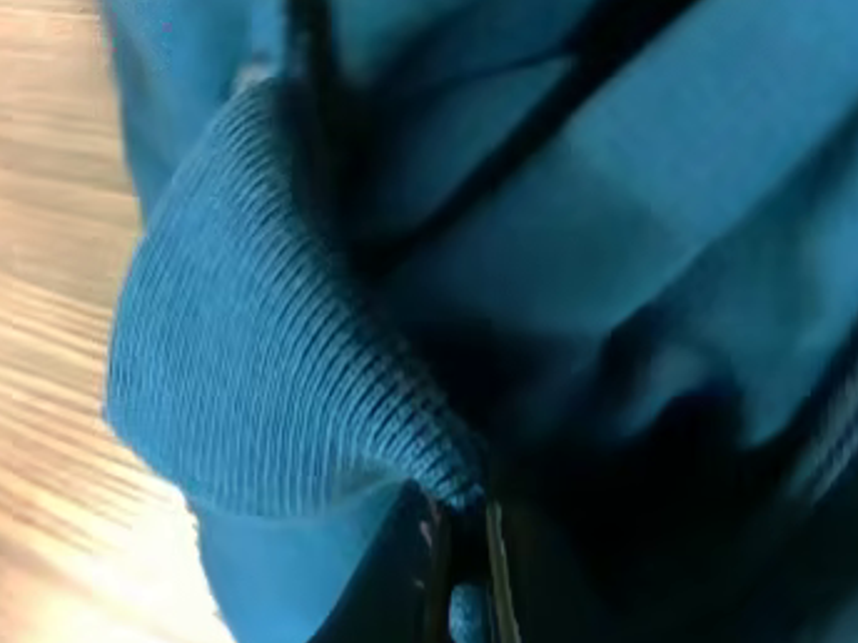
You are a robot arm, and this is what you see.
**Question:** Left or right of the gripper: the teal garment at pixel (567, 252)?
**Answer:** right

**Question:** What forward distance along the approach axis separates the fingertips from the teal garment at pixel (567, 252)?
**Answer:** 7.1 centimeters

